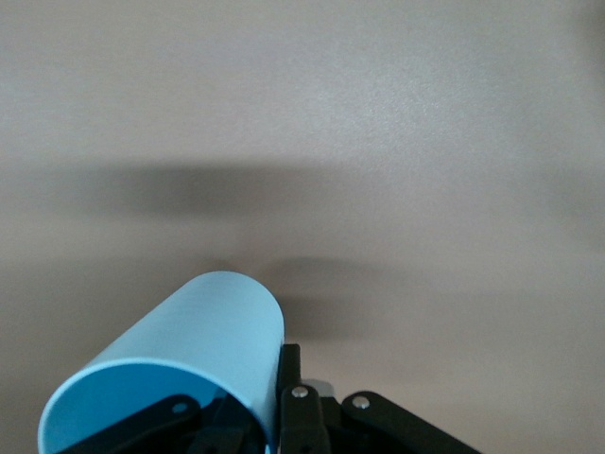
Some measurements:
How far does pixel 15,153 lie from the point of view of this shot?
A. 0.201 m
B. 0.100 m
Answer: A.
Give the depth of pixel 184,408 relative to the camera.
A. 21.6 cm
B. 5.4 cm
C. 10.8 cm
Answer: C.
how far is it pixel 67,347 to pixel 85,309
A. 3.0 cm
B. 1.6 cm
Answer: A.
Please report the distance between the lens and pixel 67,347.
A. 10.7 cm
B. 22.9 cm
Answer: B.
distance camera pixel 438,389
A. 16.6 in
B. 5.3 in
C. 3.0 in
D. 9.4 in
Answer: D.
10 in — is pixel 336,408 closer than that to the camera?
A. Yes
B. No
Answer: A.
